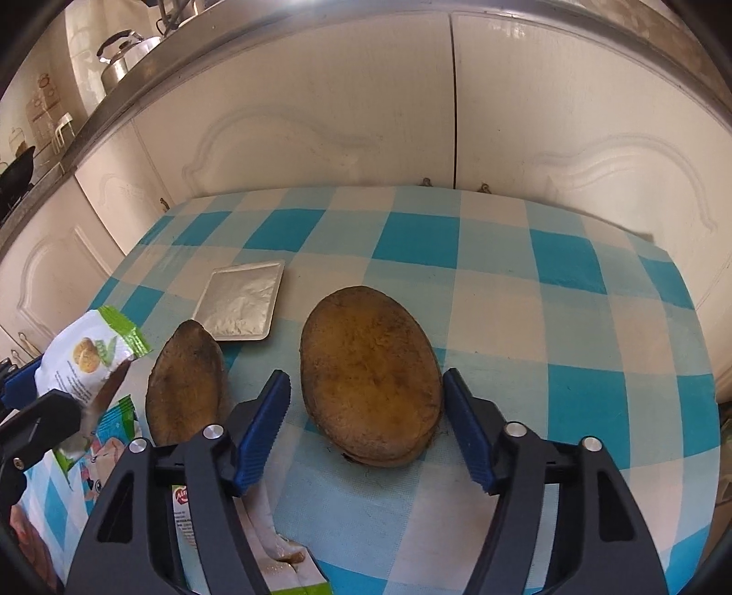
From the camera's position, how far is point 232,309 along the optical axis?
159 mm

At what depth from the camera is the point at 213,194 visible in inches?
12.24

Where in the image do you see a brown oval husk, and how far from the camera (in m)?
(370, 375), 0.115 m

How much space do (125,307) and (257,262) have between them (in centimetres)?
15.1

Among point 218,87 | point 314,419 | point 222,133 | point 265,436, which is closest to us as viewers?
point 265,436

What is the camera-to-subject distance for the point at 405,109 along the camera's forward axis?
18.4 cm

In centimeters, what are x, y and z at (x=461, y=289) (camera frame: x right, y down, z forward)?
(5.4, -0.8, 15.8)

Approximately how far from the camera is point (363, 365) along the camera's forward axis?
0.387ft

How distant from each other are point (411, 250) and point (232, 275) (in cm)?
12.5

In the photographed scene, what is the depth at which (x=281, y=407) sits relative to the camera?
103 mm

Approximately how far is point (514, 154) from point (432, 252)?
11.7 centimetres

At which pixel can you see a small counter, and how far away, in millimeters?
(571, 330), 130 millimeters

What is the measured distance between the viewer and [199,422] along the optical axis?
10.3 centimetres

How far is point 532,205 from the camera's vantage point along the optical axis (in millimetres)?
201

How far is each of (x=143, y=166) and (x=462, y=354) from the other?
1.590ft

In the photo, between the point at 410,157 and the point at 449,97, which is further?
the point at 410,157

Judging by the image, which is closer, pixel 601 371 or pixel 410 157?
pixel 601 371

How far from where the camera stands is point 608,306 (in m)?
0.133

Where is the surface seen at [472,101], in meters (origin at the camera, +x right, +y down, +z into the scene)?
(0.079, -0.153, 0.162)
